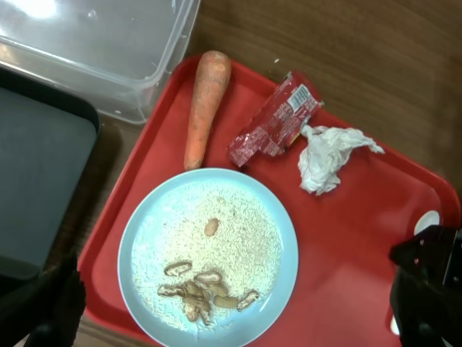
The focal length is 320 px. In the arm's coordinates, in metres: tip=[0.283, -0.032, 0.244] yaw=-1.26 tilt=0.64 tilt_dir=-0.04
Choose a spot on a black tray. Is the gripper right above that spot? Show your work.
Black tray: pixel (10, 132)
Where the gripper would land: (176, 233)
Gap right in the image ≈ -0.162 m
Gap up in the image ≈ 0.096 m
Image right, in the arm's axes = (cos(yaw), sin(yaw)) = (cos(-1.26), sin(-1.26)) = (0.306, -0.952)
Image up, in the arm's axes = (-sin(yaw), cos(yaw)) = (0.952, 0.306)
Move = gap right × image right + gap up × image up = -0.162 × (0.306, -0.952) + 0.096 × (0.952, 0.306) = (0.042, 0.184) m
Target = tip + move = (0.283, -0.032) + (0.042, 0.184) = (0.325, 0.152) m
Distance to move = √(0.042² + 0.184²) = 0.189 m
Lined up (within 0.02 m)? 0.189 ≥ 0.02, so no
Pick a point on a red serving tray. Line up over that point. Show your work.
Red serving tray: pixel (352, 221)
Where the gripper would land: (176, 233)
Gap right in the image ≈ 0.213 m
Gap up in the image ≈ 0.012 m
Image right, in the arm's axes = (cos(yaw), sin(yaw)) = (cos(-1.26), sin(-1.26)) = (0.306, -0.952)
Image up, in the arm's axes = (-sin(yaw), cos(yaw)) = (0.952, 0.306)
Move = gap right × image right + gap up × image up = 0.213 × (0.306, -0.952) + 0.012 × (0.952, 0.306) = (0.077, -0.199) m
Target = tip + move = (0.283, -0.032) + (0.077, -0.199) = (0.360, -0.231) m
Distance to move = √(0.077² + (-0.199)²) = 0.213 m
Already lined up (within 0.02 m)? 0.213 ≥ 0.02, so no
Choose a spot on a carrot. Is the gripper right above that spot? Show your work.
Carrot: pixel (213, 69)
Where the gripper would land: (176, 233)
Gap right in the image ≈ 0.029 m
Gap up in the image ≈ 0.166 m
Image right, in the arm's axes = (cos(yaw), sin(yaw)) = (cos(-1.26), sin(-1.26)) = (0.306, -0.952)
Image up, in the arm's axes = (-sin(yaw), cos(yaw)) = (0.952, 0.306)
Move = gap right × image right + gap up × image up = 0.029 × (0.306, -0.952) + 0.166 × (0.952, 0.306) = (0.167, 0.023) m
Target = tip + move = (0.283, -0.032) + (0.167, 0.023) = (0.450, -0.009) m
Distance to move = √(0.167² + 0.023²) = 0.169 m
Lined up (within 0.02 m)? 0.169 ≥ 0.02, so no
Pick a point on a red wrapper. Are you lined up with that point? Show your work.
Red wrapper: pixel (271, 132)
Where the gripper would land: (176, 233)
Gap right in the image ≈ 0.097 m
Gap up in the image ≈ 0.110 m
Image right, in the arm's axes = (cos(yaw), sin(yaw)) = (cos(-1.26), sin(-1.26)) = (0.306, -0.952)
Image up, in the arm's axes = (-sin(yaw), cos(yaw)) = (0.952, 0.306)
Move = gap right × image right + gap up × image up = 0.097 × (0.306, -0.952) + 0.110 × (0.952, 0.306) = (0.134, -0.059) m
Target = tip + move = (0.283, -0.032) + (0.134, -0.059) = (0.417, -0.091) m
Distance to move = √(0.134² + (-0.059)²) = 0.146 m
Lined up (within 0.02 m)? 0.146 ≥ 0.02, so no
